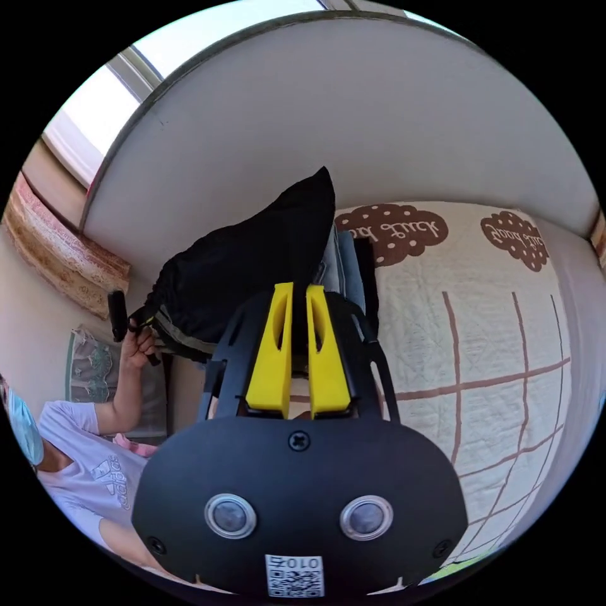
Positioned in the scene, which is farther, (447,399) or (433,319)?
(433,319)

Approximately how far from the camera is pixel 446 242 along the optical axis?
303 mm

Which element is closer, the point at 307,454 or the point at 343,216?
the point at 307,454

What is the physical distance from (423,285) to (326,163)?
36.8 cm

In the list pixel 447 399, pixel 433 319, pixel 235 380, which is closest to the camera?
pixel 235 380

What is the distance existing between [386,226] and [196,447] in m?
0.473

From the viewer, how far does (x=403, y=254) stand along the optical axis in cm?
32.9

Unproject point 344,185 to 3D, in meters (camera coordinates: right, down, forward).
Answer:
(0.111, -0.334, 0.402)

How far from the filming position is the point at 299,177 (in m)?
0.396

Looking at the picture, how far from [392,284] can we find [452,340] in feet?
0.508

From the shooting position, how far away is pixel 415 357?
25.3cm

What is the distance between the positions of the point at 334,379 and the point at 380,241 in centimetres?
37.9

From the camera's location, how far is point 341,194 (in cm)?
42.7

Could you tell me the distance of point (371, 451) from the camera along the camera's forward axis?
0.042m

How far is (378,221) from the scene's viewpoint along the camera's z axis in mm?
383

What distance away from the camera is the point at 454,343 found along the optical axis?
235mm

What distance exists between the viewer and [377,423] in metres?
0.048

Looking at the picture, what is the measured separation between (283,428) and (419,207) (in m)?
0.537

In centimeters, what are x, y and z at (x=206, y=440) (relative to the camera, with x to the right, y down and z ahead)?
(-3.2, 4.3, 4.3)

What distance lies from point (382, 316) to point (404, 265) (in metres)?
0.123

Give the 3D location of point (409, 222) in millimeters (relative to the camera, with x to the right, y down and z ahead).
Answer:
(259, -211, 353)

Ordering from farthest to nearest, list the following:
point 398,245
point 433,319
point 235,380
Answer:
point 398,245 > point 433,319 > point 235,380

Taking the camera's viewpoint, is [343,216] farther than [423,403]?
Yes
